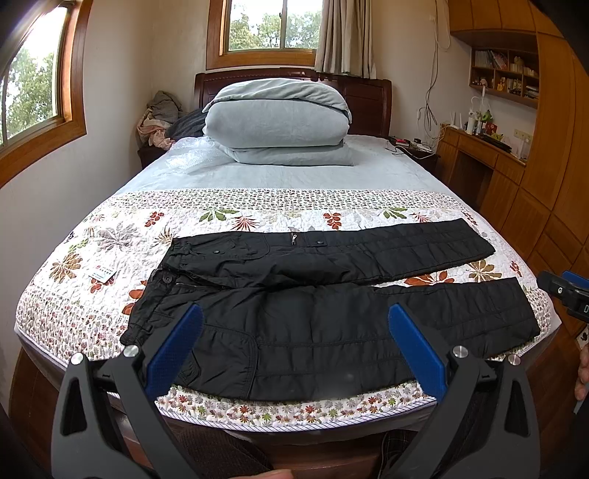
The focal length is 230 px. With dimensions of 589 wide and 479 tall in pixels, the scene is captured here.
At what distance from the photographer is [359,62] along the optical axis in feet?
4.813

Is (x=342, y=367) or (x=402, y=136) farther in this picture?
(x=402, y=136)

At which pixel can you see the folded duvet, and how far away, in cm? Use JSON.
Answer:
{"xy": [276, 122], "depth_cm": 92.9}

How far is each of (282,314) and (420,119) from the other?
251.4 cm

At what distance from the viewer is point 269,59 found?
1561mm

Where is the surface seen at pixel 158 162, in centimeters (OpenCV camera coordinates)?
(-84.0, -48.6, 109.2)

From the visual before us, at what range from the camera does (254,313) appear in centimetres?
37.4

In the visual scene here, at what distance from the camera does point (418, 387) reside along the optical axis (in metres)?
0.283

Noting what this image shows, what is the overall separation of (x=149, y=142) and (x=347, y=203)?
1856mm

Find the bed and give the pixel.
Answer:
(74, 295)

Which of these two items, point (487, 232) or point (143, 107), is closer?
point (487, 232)

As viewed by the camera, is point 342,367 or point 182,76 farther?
point 182,76

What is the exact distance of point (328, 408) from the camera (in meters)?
0.262

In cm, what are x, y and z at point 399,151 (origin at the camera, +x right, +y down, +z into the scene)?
(77.9, -70.7, 150.5)

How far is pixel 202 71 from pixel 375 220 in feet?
6.918

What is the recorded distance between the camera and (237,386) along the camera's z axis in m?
0.271

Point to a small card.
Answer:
(101, 275)

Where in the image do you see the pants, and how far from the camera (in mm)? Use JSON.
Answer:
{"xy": [324, 295], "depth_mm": 435}

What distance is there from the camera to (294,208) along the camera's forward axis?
2.350ft

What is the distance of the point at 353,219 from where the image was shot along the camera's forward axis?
2.216 ft

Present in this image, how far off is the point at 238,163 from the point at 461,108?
263.7 centimetres
